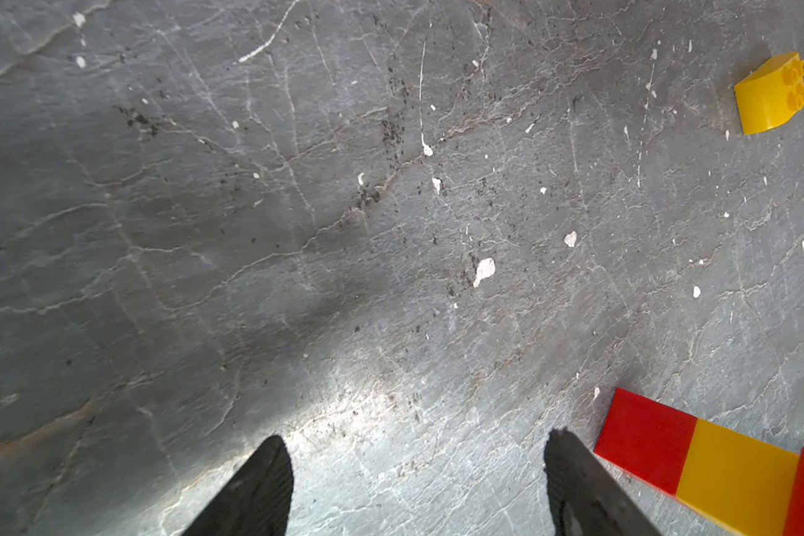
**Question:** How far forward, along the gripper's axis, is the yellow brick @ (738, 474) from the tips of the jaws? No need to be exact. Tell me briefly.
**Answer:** The axial distance from the jaws to the yellow brick @ (738, 474) is 0.04 m.

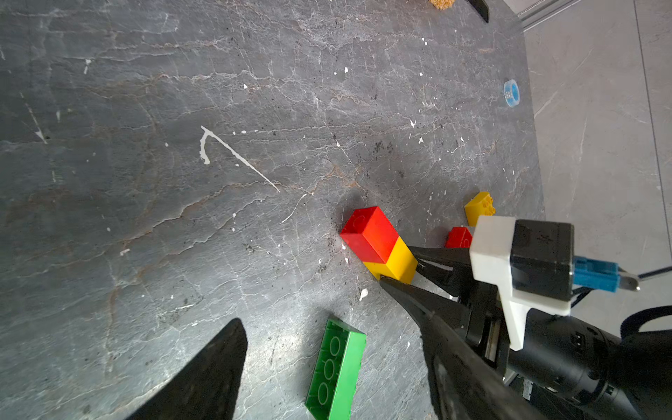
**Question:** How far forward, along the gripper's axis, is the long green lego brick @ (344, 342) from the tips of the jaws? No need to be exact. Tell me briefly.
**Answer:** The axial distance from the jaws to the long green lego brick @ (344, 342) is 0.06 m.

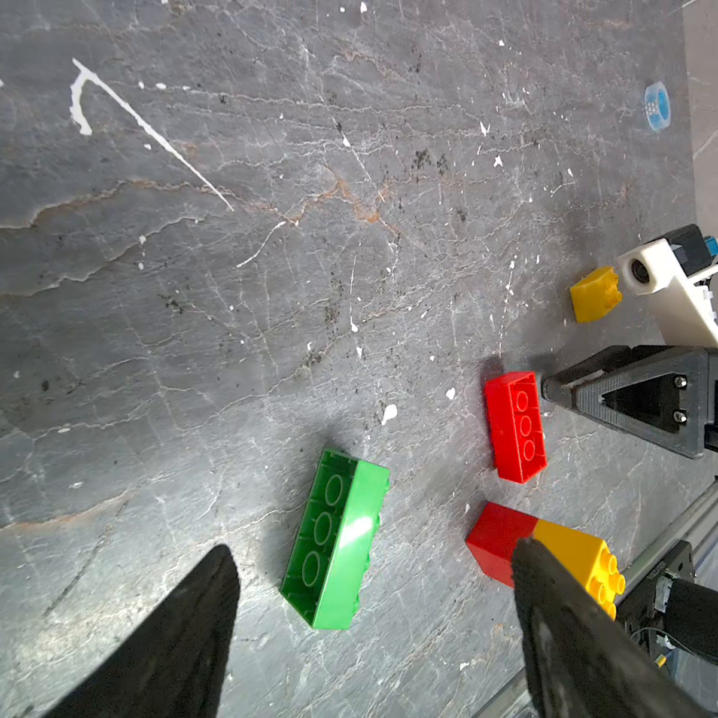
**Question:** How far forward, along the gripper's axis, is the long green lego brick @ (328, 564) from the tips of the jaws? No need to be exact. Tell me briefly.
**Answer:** The axial distance from the jaws to the long green lego brick @ (328, 564) is 0.05 m.

